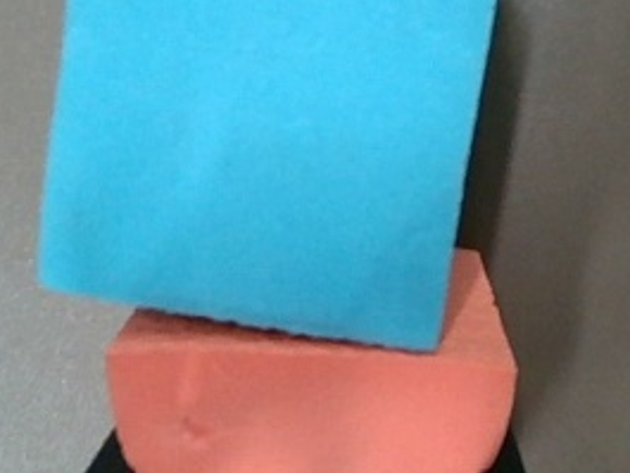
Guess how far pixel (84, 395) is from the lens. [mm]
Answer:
203 mm.
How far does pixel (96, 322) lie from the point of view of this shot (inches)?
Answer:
7.8 in.
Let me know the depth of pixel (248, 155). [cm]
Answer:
12.8 cm.
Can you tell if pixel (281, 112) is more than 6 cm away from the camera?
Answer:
Yes.
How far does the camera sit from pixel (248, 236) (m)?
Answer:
0.131 m.
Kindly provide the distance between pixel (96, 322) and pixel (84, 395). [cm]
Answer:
1.7 cm.
